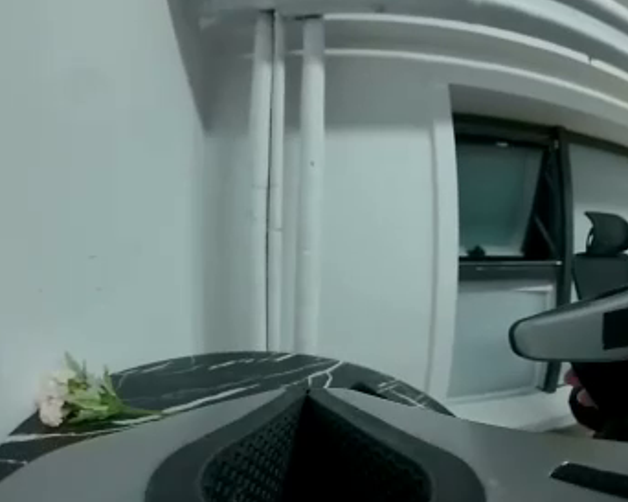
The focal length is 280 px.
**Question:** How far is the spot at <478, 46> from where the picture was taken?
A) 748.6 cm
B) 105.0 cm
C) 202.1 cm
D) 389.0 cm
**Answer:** B)

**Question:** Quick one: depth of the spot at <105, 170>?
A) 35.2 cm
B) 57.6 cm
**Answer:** B)

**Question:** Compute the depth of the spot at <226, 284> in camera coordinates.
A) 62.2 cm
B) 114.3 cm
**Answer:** B)

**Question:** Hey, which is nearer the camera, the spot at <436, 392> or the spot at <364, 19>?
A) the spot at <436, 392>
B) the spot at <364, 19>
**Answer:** B)

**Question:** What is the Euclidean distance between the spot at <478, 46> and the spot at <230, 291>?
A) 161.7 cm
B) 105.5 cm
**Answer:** A)

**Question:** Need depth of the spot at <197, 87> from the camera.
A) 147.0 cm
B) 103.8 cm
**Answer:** B)

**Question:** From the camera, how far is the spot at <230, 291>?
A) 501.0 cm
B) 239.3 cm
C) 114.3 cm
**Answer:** C)

